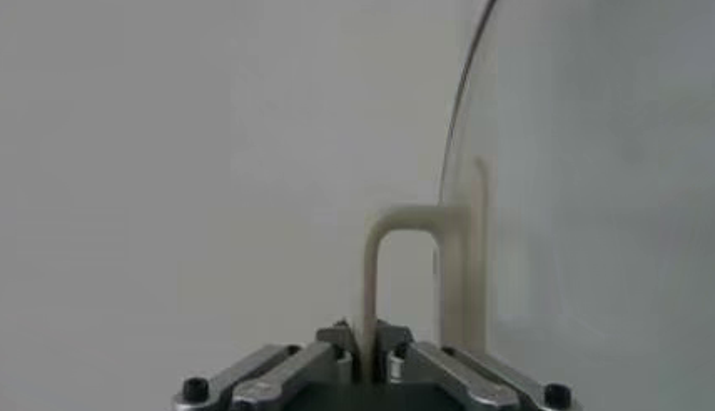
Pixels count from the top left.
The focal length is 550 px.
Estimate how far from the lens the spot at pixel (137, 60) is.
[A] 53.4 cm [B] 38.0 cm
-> A
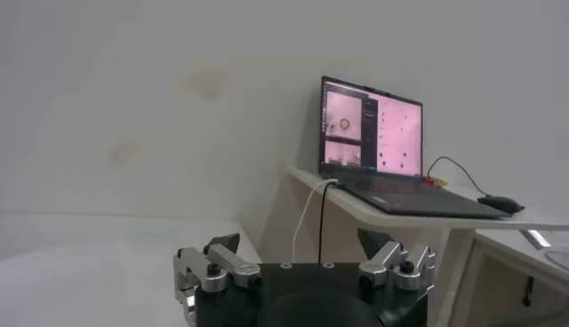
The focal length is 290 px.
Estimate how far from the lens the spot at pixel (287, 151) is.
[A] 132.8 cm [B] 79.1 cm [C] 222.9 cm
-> B
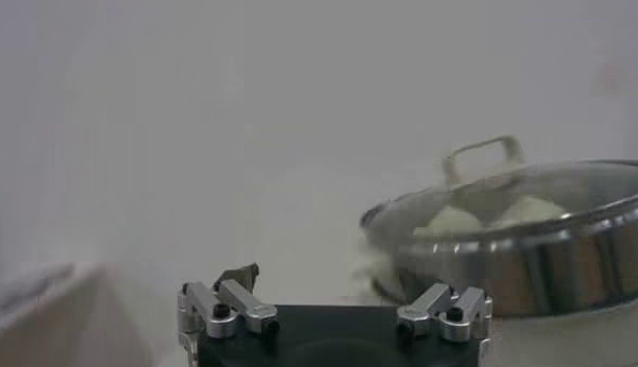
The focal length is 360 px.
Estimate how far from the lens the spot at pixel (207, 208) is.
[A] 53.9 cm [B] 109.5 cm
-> A
